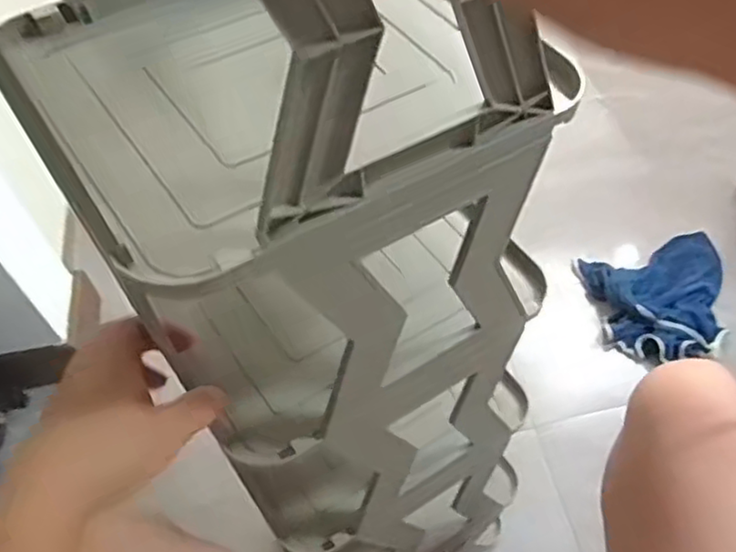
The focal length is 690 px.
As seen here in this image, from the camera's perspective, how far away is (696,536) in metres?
0.443

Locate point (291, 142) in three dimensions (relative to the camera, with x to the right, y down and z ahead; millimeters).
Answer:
(-27, -50, 285)

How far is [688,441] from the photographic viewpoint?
454mm

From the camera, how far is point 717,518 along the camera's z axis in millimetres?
439

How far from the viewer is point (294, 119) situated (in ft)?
0.914

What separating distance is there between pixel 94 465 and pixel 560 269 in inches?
38.00

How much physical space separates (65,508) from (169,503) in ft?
1.927

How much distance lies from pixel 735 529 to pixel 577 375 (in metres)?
0.794

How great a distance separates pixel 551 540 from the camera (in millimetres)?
867

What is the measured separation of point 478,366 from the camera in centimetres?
49.8

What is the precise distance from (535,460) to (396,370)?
0.555 metres

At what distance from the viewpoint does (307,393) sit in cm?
47.0

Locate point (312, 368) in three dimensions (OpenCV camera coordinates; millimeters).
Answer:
(-34, 66, 484)

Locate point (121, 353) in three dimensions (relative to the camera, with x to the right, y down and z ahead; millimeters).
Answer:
(-133, 46, 410)

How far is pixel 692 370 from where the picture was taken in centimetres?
47.6

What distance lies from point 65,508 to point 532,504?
2.229ft

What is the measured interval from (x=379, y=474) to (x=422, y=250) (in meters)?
0.175

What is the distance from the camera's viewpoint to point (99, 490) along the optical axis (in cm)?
36.9
